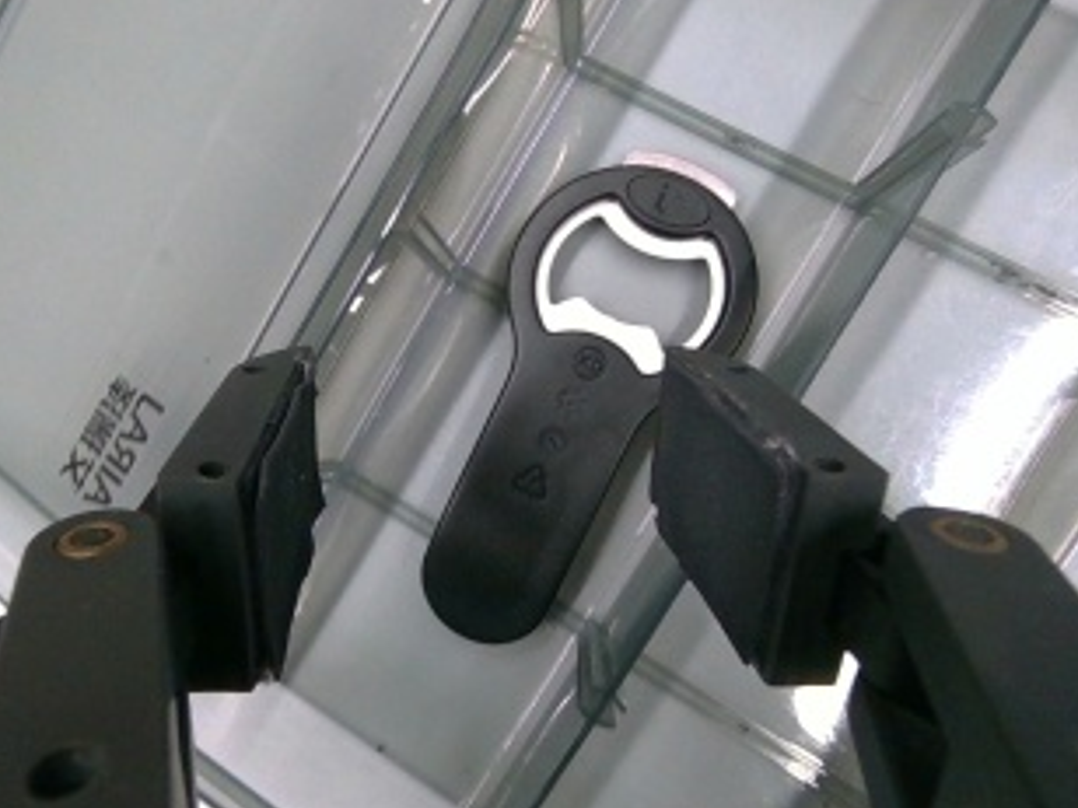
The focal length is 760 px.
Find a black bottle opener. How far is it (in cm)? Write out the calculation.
Location: (579, 400)
Edge pixels: (424, 574), (701, 187)
Size in pixels = √((701 − 424)² + (574 − 187)²) = 476 px
True size ≈ 9.0 cm
Depth = focal length × true size / size in pixels = 760 × 9.0 / 476 = 14.4 cm
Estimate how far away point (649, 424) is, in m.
0.149
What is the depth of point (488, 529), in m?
0.144
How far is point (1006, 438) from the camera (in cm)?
13.7
